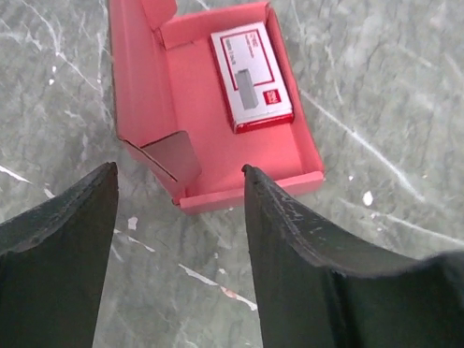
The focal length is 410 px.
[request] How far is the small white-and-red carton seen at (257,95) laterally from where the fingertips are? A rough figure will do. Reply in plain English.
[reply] Laterally, the small white-and-red carton seen at (257,95) lies away from the gripper tips by 0.04 m right.
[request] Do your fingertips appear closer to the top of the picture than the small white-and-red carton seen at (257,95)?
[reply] No.
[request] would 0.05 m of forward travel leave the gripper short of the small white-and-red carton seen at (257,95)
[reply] yes
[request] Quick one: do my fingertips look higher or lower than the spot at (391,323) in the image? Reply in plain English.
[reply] In the image, the fingertips appear higher than the spot at (391,323).
